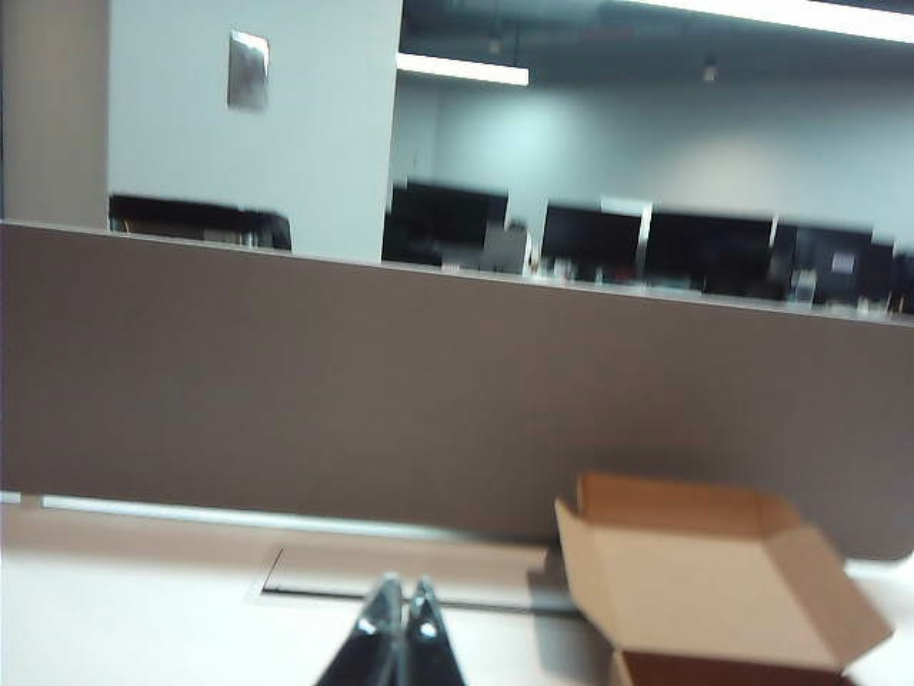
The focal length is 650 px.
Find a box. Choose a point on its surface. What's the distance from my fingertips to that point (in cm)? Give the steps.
Where the fingertips would meet: at (405, 604), depth ≈ 9.5 cm
Box: at (714, 579), depth ≈ 65.5 cm
Ahead = object depth - fingertip depth = 65.5 - 9.5 = 56.0 cm
Right of the fingertips ≈ 25.6 cm
Down from the fingertips ≈ 19.8 cm
Distance = √(ahead² + right² + down²) = √(56.0² + 25.6² + 19.8²) = 64.7 cm
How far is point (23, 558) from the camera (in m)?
0.694
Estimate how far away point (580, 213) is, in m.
3.399
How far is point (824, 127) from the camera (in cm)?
488.3
